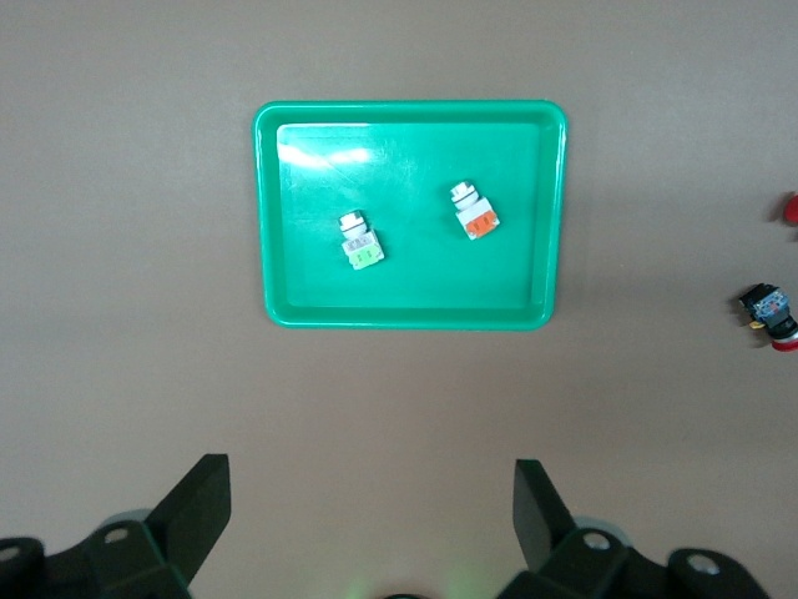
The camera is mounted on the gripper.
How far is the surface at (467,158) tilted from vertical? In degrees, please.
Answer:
Approx. 90°.
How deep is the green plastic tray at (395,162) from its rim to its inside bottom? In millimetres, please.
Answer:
Approx. 23 millimeters.
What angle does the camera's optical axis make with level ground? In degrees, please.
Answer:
Approx. 75°.
